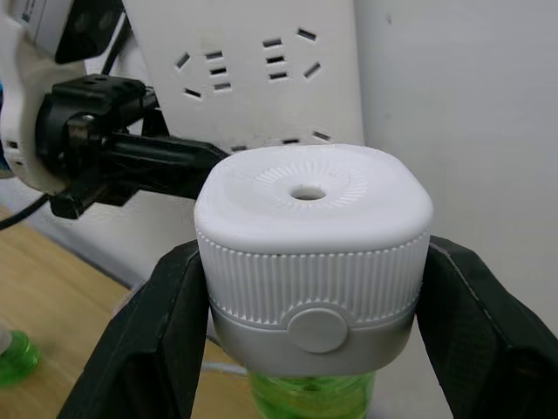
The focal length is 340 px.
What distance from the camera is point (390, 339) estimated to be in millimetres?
77

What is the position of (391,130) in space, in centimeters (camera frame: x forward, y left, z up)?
(16.3, -5.3, 3.6)

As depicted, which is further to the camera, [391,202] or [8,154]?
[8,154]

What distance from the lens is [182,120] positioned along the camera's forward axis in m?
0.15

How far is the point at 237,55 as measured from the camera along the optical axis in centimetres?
13.1

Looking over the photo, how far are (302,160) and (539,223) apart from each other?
0.14 m

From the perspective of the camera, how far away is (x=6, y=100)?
137mm

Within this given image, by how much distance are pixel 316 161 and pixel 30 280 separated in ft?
1.46

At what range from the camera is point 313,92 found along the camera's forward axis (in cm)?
13.5

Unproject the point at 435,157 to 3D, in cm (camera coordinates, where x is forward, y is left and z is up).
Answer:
(16.4, -7.5, 2.4)

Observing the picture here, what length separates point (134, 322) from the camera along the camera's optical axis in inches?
2.44

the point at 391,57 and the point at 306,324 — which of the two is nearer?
the point at 306,324

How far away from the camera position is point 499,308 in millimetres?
62

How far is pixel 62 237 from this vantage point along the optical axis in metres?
0.46

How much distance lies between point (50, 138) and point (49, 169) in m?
0.02

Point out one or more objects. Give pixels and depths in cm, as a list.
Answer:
- green liquid bottle [311, 394]: 8.8 cm

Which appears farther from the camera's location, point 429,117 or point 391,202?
point 429,117

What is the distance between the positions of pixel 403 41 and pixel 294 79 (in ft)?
0.16
